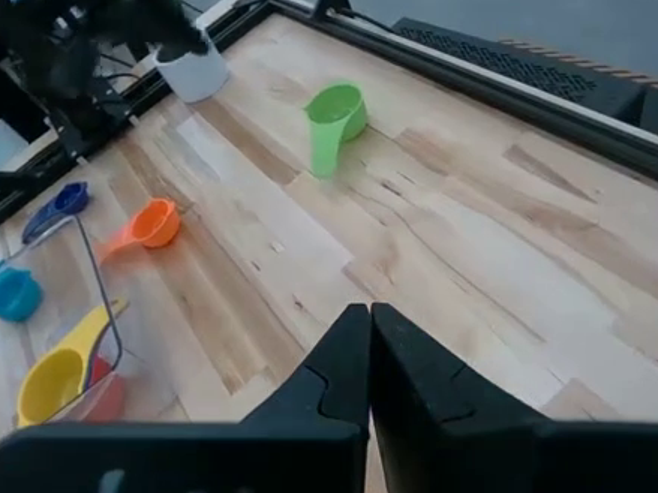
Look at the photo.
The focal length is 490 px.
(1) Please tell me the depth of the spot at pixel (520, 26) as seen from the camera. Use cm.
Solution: 216.0 centimetres.
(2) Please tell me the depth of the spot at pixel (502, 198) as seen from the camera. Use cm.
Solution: 47.3 centimetres.
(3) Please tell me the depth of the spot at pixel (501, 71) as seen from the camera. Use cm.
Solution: 99.3 centimetres.
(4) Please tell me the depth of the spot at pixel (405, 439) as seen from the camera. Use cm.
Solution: 7.5 centimetres.
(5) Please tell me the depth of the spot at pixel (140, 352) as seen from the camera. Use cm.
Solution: 52.4 centimetres.
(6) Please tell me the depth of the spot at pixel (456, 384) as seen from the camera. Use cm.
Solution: 6.9 centimetres.
